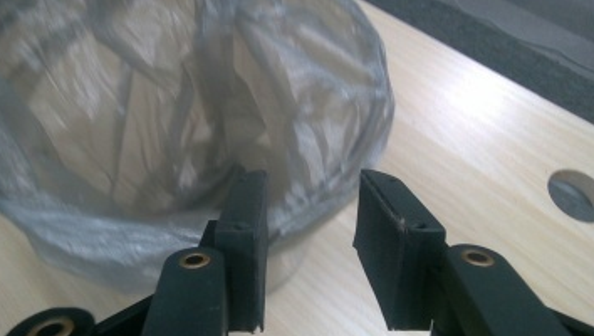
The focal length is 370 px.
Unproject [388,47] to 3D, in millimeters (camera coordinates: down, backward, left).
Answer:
(-127, -392, -96)

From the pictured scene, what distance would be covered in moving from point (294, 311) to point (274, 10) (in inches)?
7.49

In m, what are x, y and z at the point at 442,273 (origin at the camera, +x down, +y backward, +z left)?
(0.020, -0.069, -0.027)

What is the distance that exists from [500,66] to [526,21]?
1.021 feet

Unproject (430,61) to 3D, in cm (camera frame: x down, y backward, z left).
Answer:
(-11.0, -38.5, -13.7)

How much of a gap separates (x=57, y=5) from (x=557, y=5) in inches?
75.04

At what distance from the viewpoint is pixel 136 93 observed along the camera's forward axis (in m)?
0.168

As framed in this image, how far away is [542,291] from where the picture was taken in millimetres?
269

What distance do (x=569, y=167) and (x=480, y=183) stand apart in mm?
86

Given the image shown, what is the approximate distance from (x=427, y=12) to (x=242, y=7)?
1502 millimetres

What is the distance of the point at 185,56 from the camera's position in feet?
0.568

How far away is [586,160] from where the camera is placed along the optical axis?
0.332 metres

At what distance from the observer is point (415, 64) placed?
1.253 feet

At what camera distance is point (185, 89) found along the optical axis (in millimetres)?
175

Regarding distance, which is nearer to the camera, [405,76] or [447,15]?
[405,76]

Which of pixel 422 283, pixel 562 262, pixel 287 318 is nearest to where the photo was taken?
pixel 422 283

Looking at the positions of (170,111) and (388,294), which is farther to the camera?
(170,111)

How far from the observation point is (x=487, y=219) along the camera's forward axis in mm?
296

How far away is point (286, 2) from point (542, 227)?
0.877ft

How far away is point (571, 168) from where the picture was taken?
0.327 m

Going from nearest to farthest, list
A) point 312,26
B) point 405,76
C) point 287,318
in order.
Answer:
point 312,26 → point 287,318 → point 405,76

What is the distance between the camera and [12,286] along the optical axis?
0.245m

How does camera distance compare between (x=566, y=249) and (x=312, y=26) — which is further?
(x=566, y=249)
